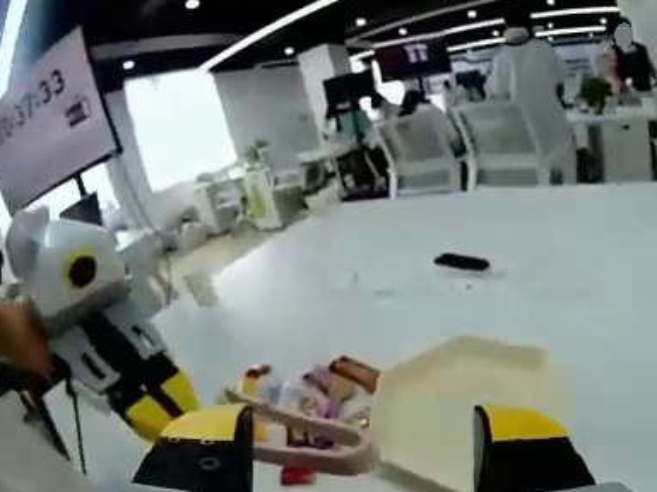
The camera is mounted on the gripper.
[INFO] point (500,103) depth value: 1.57 meters.
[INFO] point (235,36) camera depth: 4.35 meters.
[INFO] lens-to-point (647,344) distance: 0.30 meters.
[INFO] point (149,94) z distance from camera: 4.50 meters.
